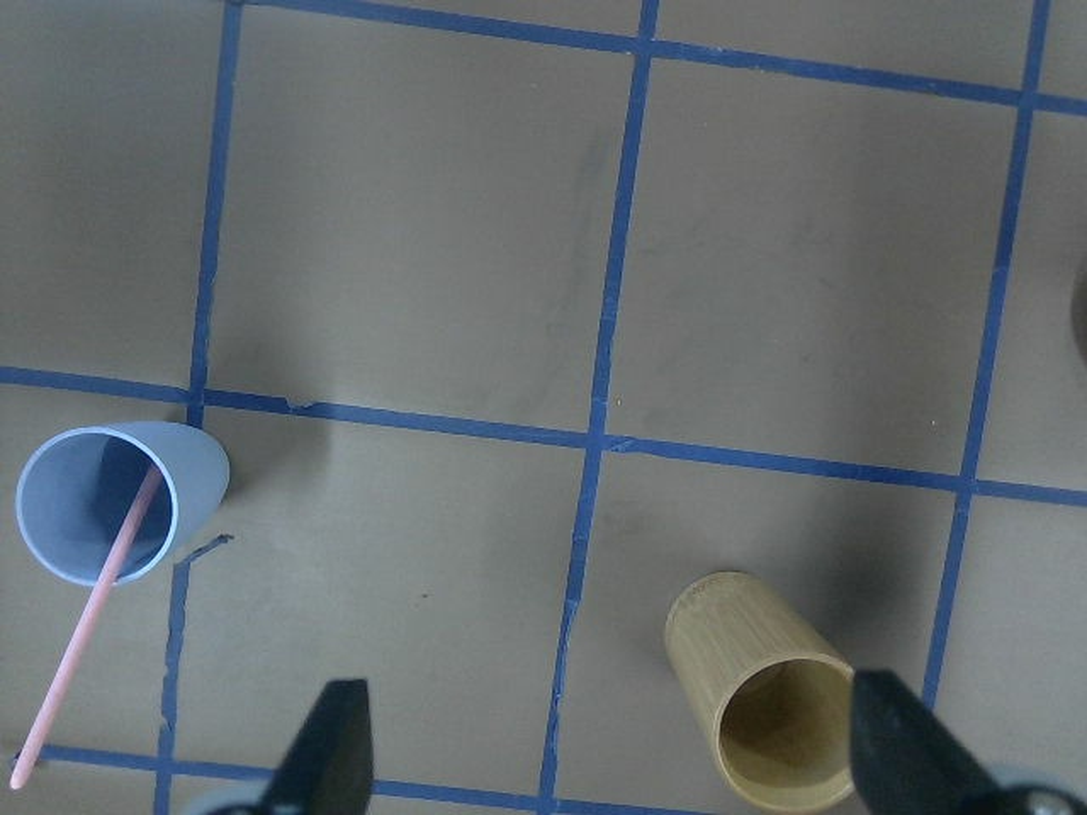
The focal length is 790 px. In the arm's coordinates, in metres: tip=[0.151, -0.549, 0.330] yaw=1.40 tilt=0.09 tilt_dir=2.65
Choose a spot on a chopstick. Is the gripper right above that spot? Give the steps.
Chopstick: at (82, 635)
Going straight down, the gripper lands at: (554, 486)
Error right in the picture: about -0.226 m
Error up in the picture: about -0.050 m
Picture right, in the arm's axes = (cos(yaw), sin(yaw)) = (cos(1.40), sin(1.40)) = (0.170, 0.985)
Picture up, in the arm's axes = (-sin(yaw), cos(yaw)) = (-0.985, 0.170)
Move = error right * picture right + error up * picture up = -0.226 * (0.170, 0.985) + (-0.050) * (-0.985, 0.170) = (0.011, -0.231) m
New position = tip + move = (0.151, -0.549) + (0.011, -0.231) = (0.162, -0.780) m
Length of the move = sqrt(0.011^2 + (-0.231)^2) = 0.231 m
Lined up (within 0.02 m)? 0.231 >= 0.02, so no
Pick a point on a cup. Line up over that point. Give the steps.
Cup: at (121, 503)
Going straight down, the gripper lands at: (554, 486)
Error right in the picture: about -0.251 m
Error up in the picture: about -0.001 m
Picture right, in the arm's axes = (cos(yaw), sin(yaw)) = (cos(1.40), sin(1.40)) = (0.170, 0.985)
Picture up, in the arm's axes = (-sin(yaw), cos(yaw)) = (-0.985, 0.170)
Move = error right * picture right + error up * picture up = -0.251 * (0.170, 0.985) + (-0.001) * (-0.985, 0.170) = (-0.042, -0.247) m
New position = tip + move = (0.151, -0.549) + (-0.042, -0.247) = (0.109, -0.796) m
Length of the move = sqrt((-0.042)^2 + (-0.247)^2) = 0.251 m
Lined up to begin with (within 0.02 m)? 0.251 >= 0.02, so no
